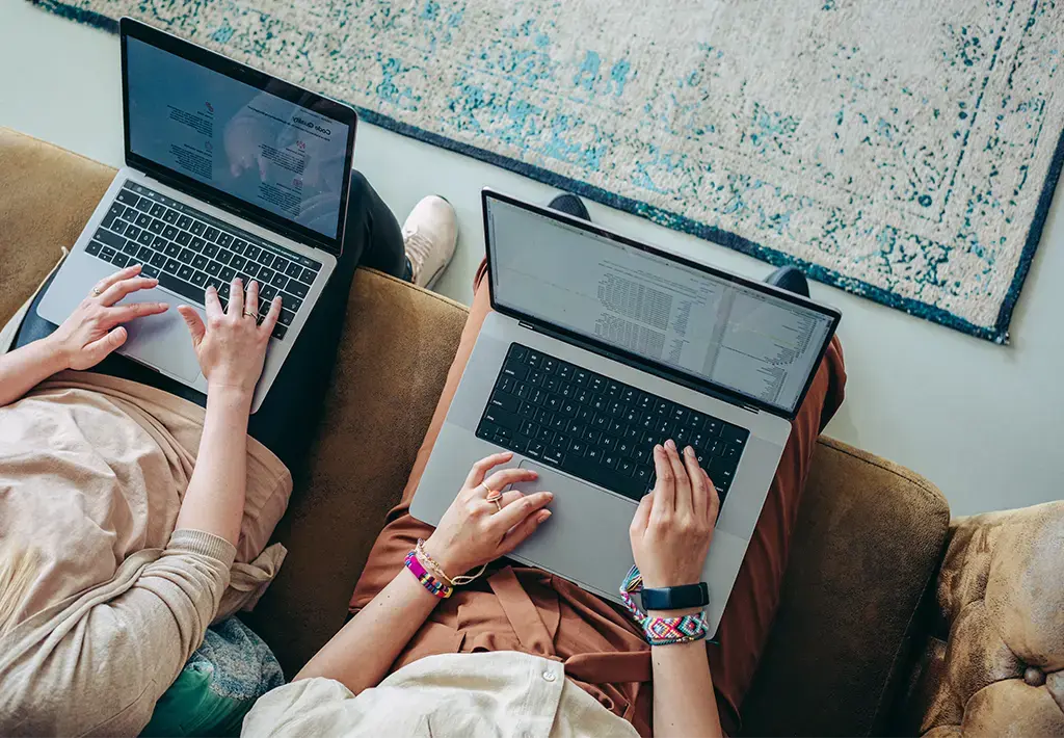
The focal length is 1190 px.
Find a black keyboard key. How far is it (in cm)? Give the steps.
Location: (606, 477)
Edge pixels: (569, 463), (641, 492)
Size in pixels = √((641 - 569)² + (492 - 463)²) = 78 px
Real size ≈ 7.8 cm
Depth = focal length · real size / size in pixels = 1190 · 7.8 / 78 = 119.0 cm
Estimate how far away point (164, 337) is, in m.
1.255
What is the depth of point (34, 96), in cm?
180.4
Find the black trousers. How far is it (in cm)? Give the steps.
Location: (312, 344)
Edge pixels: (178, 395), (404, 261)
Size in pixels = √((404 - 178)² + (395 - 261)²) = 263 px
Real size ≈ 28.6 cm
Depth = focal length · real size / size in pixels = 1190 · 28.6 / 263 = 129.4 cm
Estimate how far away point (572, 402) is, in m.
1.207
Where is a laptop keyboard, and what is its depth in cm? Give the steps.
Location: (601, 424)
Edge pixels: (489, 398), (739, 460)
Size in pixels = √((739 - 489)² + (460 - 398)²) = 258 px
Real size ≈ 25.9 cm
Depth = focal length · real size / size in pixels = 1190 · 25.9 / 258 = 119.5 cm
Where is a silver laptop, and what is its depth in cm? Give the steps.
Location: (621, 389)
Edge pixels: (469, 363), (794, 415)
Size in pixels = √((794 - 469)² + (415 - 363)²) = 329 px
Real size ≈ 32.9 cm
Depth = focal length · real size / size in pixels = 1190 · 32.9 / 329 = 119.0 cm
